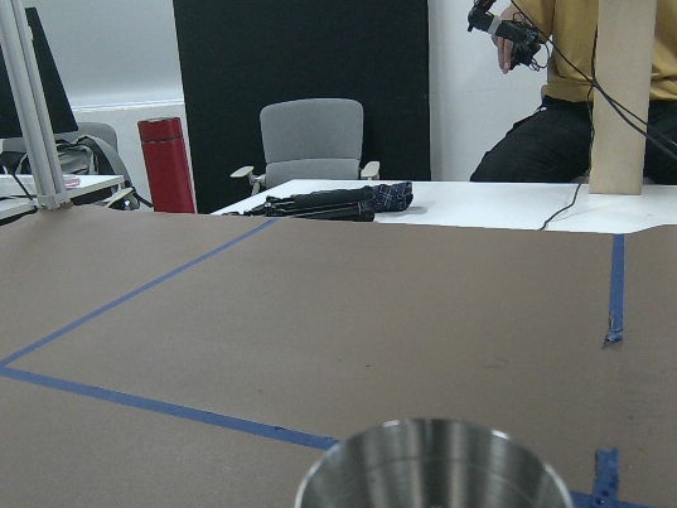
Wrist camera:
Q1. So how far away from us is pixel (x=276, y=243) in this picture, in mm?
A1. 653 mm

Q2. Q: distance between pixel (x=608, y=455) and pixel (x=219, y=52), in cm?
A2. 261.7 cm

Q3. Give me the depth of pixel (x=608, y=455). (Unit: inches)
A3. 11.0 in

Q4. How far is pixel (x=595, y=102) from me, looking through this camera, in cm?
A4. 110.8 cm

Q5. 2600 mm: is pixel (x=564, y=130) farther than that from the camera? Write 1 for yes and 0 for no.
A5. 0

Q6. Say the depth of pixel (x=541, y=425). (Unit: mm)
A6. 307 mm

